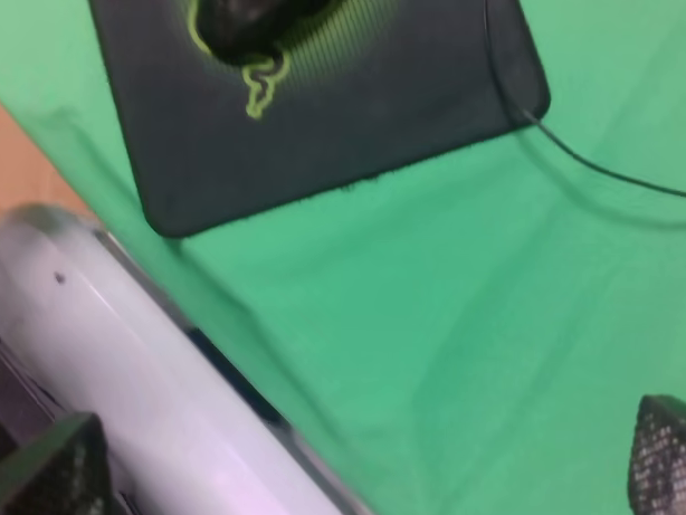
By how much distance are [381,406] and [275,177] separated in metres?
0.148

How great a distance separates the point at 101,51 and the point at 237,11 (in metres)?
0.103

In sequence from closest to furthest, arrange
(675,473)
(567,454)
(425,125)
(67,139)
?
1. (675,473)
2. (567,454)
3. (425,125)
4. (67,139)

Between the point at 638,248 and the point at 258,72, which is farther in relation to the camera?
the point at 258,72

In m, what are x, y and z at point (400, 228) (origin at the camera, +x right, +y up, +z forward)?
(0.033, 0.017, 0.391)

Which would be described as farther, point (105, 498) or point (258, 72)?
point (258, 72)

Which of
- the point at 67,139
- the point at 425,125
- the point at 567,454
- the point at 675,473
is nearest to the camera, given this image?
the point at 675,473

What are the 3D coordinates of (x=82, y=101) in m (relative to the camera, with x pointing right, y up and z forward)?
(-0.165, 0.099, 0.429)

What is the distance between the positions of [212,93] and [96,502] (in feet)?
1.097

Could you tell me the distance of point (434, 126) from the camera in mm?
395

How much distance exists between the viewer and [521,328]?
1.231 ft

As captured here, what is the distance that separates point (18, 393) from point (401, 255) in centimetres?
24.0

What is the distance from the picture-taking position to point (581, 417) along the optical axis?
14.36 inches

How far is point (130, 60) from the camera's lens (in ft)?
1.394

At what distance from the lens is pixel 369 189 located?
1.303ft

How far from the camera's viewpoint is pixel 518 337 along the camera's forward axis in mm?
375

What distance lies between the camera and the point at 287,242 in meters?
0.399

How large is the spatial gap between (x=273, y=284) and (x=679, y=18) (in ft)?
0.911

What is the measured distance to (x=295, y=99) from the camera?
1.335 feet

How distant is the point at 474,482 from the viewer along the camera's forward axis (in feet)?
1.204

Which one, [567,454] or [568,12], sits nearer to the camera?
[567,454]

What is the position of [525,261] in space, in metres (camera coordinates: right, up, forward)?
(0.103, -0.003, 0.380)

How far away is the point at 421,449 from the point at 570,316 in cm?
11.0
